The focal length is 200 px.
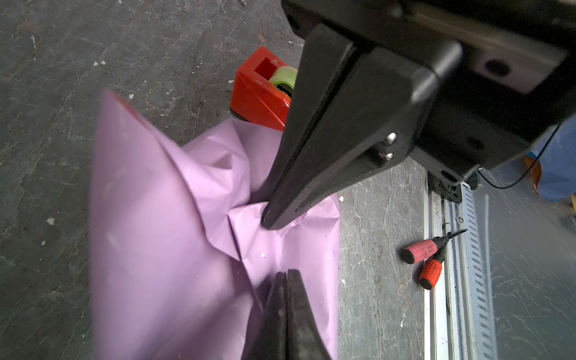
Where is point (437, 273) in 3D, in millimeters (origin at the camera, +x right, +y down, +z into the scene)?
(206, 131, 276)

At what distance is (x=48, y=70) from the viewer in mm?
215

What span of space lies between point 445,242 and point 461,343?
12.2 centimetres

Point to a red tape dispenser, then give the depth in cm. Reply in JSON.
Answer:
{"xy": [261, 94], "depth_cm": 23.2}

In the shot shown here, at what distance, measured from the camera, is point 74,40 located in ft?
0.776

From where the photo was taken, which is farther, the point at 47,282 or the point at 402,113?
the point at 47,282

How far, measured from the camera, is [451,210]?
36.4cm

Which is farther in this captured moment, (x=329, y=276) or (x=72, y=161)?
(x=72, y=161)

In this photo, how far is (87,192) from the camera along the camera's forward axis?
0.616 feet

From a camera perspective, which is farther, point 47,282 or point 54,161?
point 54,161

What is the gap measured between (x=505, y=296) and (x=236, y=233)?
48.4 cm

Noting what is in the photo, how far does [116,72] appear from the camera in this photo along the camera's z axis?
24.1 centimetres

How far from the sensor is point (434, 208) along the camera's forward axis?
1.157 ft

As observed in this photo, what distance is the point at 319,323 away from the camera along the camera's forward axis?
0.094 metres

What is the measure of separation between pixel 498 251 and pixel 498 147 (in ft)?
1.455

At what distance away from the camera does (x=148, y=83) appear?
24.9cm

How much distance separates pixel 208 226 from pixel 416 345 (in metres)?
0.313

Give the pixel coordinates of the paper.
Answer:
[193, 237]

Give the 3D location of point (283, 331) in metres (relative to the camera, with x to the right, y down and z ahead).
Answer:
(-0.001, 0.046, 0.062)
